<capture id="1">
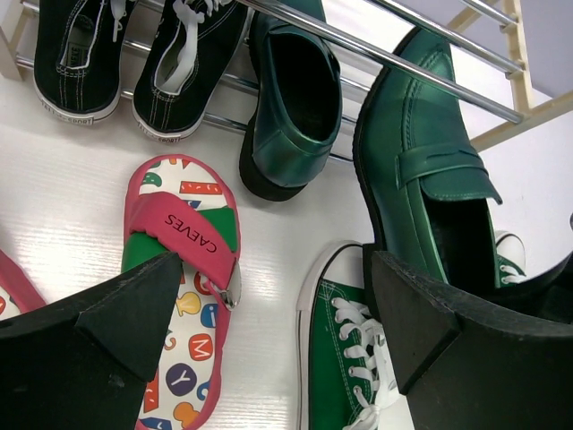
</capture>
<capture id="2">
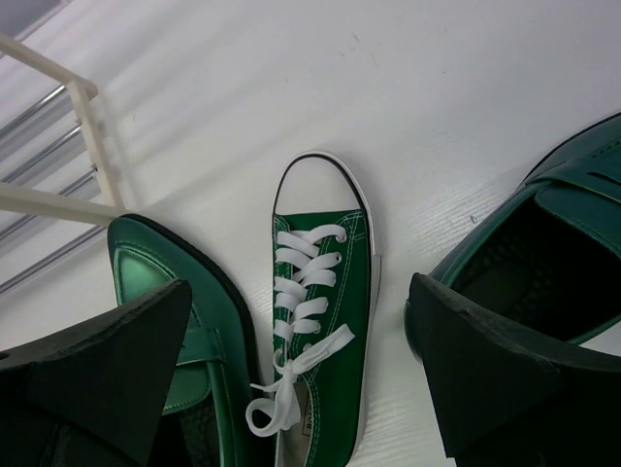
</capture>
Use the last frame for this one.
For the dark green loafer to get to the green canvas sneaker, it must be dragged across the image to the right.
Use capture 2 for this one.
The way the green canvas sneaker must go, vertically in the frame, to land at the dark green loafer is down.
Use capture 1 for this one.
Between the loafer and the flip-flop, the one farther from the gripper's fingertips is the loafer.
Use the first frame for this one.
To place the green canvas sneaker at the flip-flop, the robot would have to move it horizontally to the left in the image.
